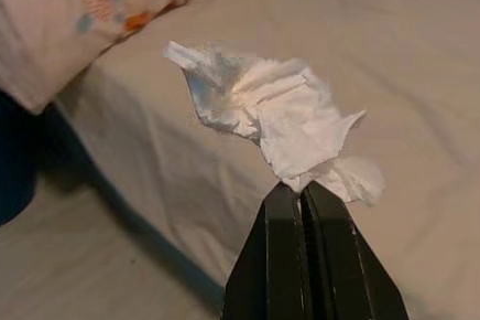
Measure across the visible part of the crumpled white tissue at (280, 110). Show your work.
Real size ≈ 2.6 cm
Edge pixels: (257, 144), (311, 69)
Size in the image = √((311 - 257)² + (144 - 69)²) = 92 px
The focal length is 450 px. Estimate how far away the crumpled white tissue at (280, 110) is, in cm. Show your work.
Distance = focal length × real size / size in the image = 450 × 2.6 / 92 = 12.7 cm
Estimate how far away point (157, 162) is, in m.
0.63
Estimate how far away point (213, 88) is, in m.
0.12
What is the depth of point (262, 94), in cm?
12.3
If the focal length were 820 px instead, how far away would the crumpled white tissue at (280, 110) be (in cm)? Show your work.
Distance = focal length × real size / size in the image = 820 × 2.6 / 92 = 23.2 cm
